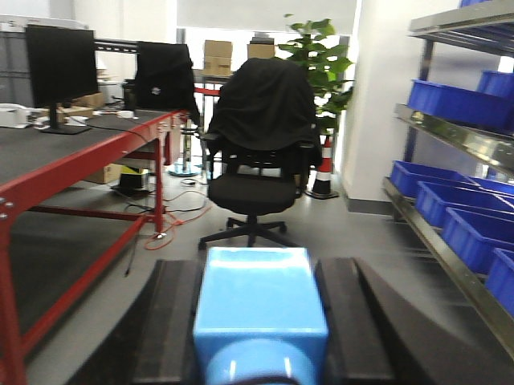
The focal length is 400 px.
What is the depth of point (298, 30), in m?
3.10
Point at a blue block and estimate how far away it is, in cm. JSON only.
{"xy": [261, 324], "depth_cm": 8.2}
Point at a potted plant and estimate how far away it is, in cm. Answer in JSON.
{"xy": [324, 63], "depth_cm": 312.8}
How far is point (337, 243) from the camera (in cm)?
250.0
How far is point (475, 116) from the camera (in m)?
1.98
